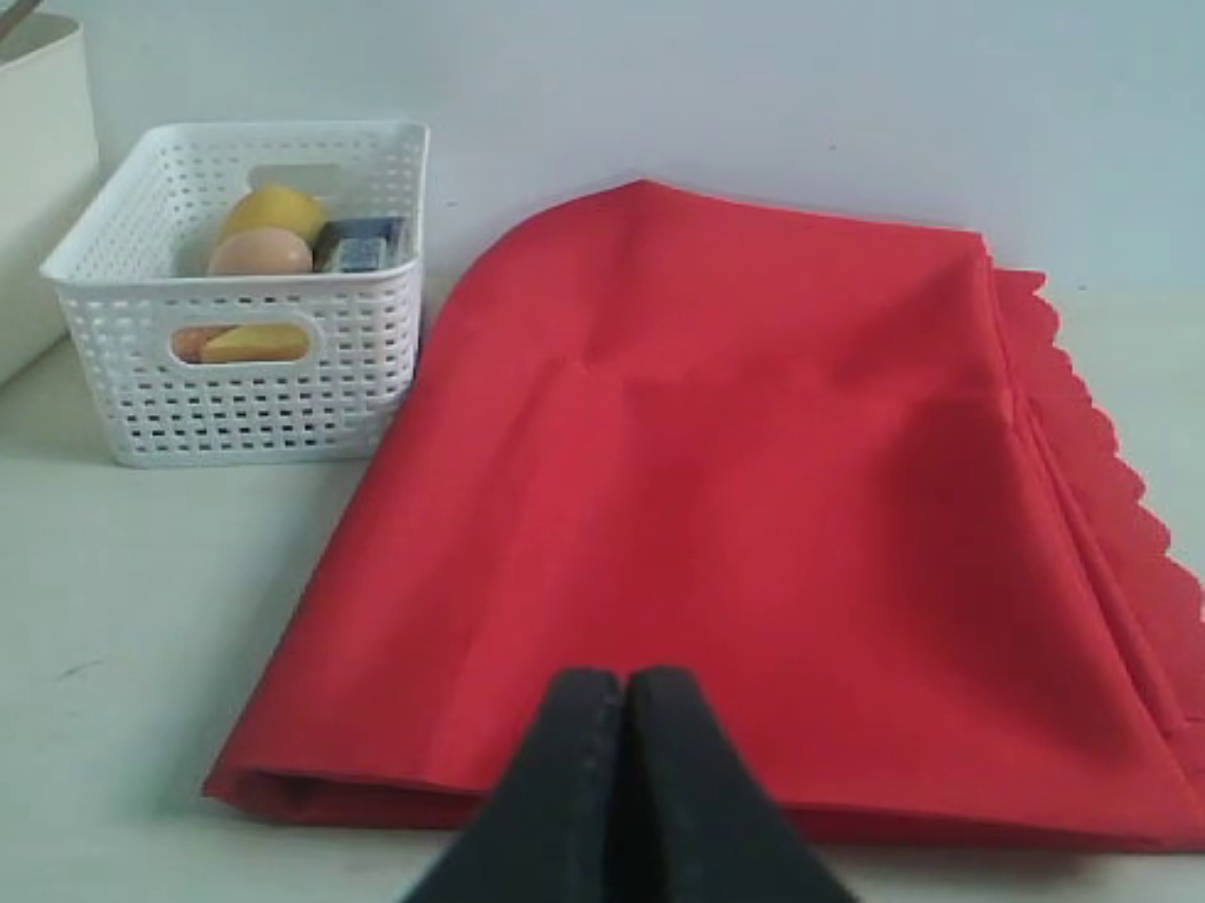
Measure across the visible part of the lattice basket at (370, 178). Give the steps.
True size: about 13.9 cm
Edge pixels: (60, 295), (421, 295)
Size in the image = 421 - 60 = 361 px
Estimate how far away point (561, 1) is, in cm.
62.4
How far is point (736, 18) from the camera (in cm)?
62.3
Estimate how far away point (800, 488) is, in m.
0.49
